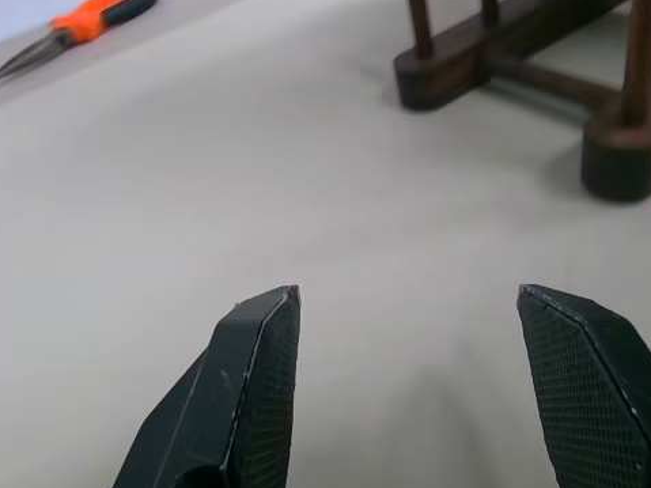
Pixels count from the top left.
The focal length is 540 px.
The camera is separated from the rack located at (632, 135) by 14.5 centimeters.
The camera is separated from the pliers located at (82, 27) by 44.1 centimeters.
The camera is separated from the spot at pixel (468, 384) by 11.7 centimeters.
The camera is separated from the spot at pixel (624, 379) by 6.5 centimeters.
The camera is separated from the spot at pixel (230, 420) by 6.4 centimeters.
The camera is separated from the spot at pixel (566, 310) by 8.2 centimeters.
